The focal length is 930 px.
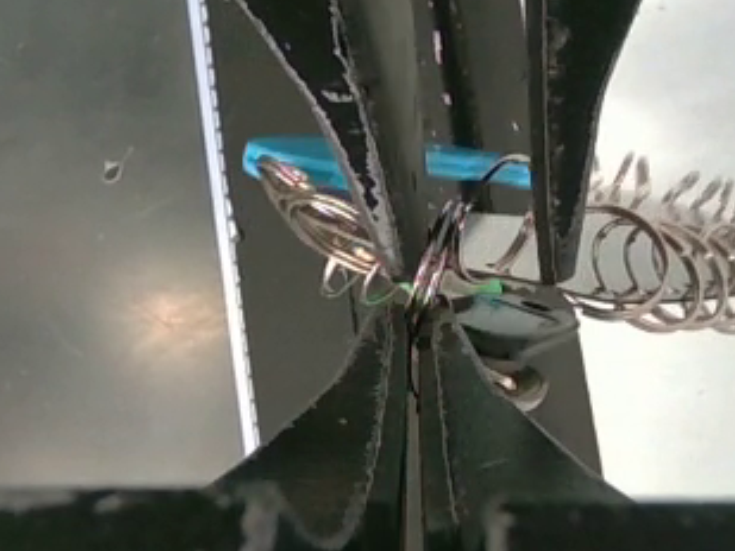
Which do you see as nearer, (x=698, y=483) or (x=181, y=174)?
(x=698, y=483)

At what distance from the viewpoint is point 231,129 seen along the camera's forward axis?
0.454m

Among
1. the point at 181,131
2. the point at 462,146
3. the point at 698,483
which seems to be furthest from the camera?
the point at 181,131

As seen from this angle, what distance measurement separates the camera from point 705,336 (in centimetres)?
36.2

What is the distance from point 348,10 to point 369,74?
1.3cm

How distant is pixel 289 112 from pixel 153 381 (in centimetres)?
15.3

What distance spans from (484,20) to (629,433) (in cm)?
18.7

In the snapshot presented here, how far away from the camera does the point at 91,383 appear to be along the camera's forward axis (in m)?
0.496

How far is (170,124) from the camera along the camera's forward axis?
0.472 m

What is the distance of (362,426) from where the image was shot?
0.095 meters

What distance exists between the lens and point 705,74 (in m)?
0.360

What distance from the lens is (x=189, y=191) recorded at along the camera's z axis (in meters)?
0.467

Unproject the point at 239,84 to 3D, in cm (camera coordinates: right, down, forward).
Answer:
(-6.2, -9.3, 45.2)

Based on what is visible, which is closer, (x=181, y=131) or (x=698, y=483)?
(x=698, y=483)

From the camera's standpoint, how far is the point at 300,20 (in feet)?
0.378

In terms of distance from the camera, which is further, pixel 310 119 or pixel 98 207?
pixel 98 207

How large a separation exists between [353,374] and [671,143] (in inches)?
11.46

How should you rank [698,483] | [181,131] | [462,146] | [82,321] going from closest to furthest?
1. [698,483]
2. [462,146]
3. [181,131]
4. [82,321]

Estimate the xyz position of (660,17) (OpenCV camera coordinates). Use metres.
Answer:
(0.119, -0.105, 0.367)

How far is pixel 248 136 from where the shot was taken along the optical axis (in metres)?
0.449

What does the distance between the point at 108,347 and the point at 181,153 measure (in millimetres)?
109

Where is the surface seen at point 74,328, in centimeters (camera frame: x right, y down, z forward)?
(-15.3, 2.7, 50.0)

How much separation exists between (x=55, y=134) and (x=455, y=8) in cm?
23.2
